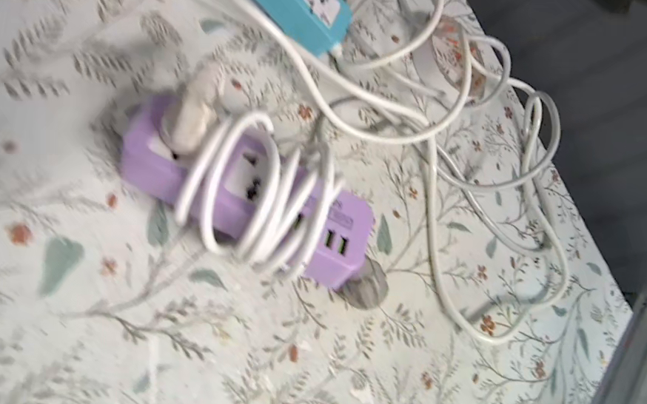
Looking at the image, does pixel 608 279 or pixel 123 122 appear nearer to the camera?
pixel 123 122

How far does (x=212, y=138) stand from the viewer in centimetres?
28.1

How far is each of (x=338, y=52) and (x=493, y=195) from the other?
0.23 m

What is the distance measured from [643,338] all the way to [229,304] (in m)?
0.56

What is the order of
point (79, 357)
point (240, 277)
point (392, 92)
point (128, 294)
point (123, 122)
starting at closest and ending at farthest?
point (79, 357) → point (128, 294) → point (123, 122) → point (240, 277) → point (392, 92)

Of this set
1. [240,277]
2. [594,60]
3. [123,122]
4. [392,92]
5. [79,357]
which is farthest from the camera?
[594,60]

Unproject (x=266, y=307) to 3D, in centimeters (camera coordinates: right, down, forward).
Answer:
(-4.0, 6.6, 34.0)

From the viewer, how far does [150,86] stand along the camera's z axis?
33.0 cm

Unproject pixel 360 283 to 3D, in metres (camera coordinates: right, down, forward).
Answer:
(0.024, 0.052, 0.350)

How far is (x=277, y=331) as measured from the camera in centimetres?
34.1

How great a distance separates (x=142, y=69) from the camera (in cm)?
32.9

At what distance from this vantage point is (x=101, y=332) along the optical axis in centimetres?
27.3

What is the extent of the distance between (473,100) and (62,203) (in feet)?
1.45

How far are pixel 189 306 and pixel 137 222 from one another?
0.191 feet

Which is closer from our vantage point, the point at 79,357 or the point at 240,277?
the point at 79,357

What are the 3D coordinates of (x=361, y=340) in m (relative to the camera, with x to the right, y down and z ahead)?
(0.027, 0.096, 0.383)

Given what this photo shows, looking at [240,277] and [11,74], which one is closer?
[11,74]

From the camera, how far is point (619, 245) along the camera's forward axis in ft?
2.19

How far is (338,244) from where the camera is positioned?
0.31m

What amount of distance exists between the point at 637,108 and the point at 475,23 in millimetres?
206

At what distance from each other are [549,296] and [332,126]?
0.986 ft

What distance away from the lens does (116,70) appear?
31.8cm

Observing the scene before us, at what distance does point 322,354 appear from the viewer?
0.36 m
